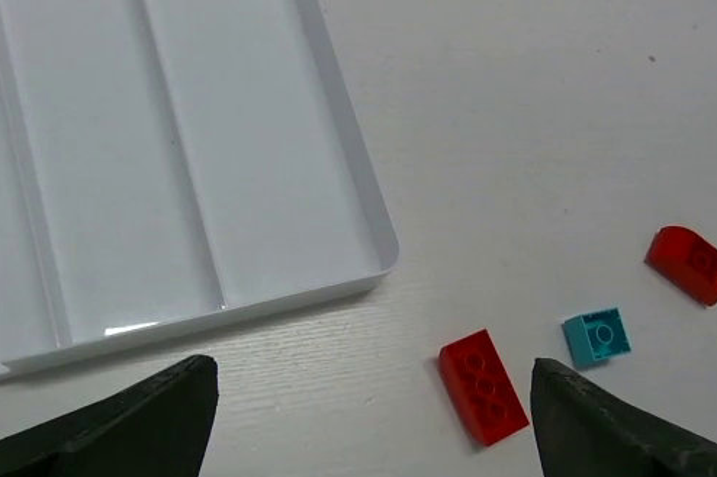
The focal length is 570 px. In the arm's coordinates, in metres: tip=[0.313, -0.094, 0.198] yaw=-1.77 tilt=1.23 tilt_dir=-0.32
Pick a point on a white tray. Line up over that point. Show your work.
White tray: pixel (156, 171)
Going straight down, the gripper lands at: (276, 437)
Gap right in the picture ≈ -0.081 m
Gap up in the picture ≈ 0.149 m
Picture right, in the arm's axes = (cos(yaw), sin(yaw)) = (cos(-1.77), sin(-1.77)) = (-0.198, -0.980)
Picture up, in the arm's axes = (-sin(yaw), cos(yaw)) = (0.980, -0.198)
Move = gap right × picture right + gap up × picture up = -0.081 × (-0.198, -0.980) + 0.149 × (0.980, -0.198) = (0.162, 0.050) m
New position = tip + move = (0.313, -0.094) + (0.162, 0.050) = (0.475, -0.044) m
Distance to move = √(0.162² + 0.050²) = 0.170 m
Lined up already (within 0.02 m)? 0.170 ≥ 0.02, so no
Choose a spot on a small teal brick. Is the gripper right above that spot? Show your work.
Small teal brick: pixel (597, 337)
Going straight down, the gripper lands at: (276, 437)
Gap right in the picture ≈ 0.200 m
Gap up in the picture ≈ 0.068 m
Picture right, in the arm's axes = (cos(yaw), sin(yaw)) = (cos(-1.77), sin(-1.77)) = (-0.198, -0.980)
Picture up, in the arm's axes = (-sin(yaw), cos(yaw)) = (0.980, -0.198)
Move = gap right × picture right + gap up × picture up = 0.200 × (-0.198, -0.980) + 0.068 × (0.980, -0.198) = (0.027, -0.209) m
New position = tip + move = (0.313, -0.094) + (0.027, -0.209) = (0.340, -0.303) m
Distance to move = √(0.027² + (-0.209)²) = 0.211 m
Lined up (within 0.02 m)? 0.211 ≥ 0.02, so no
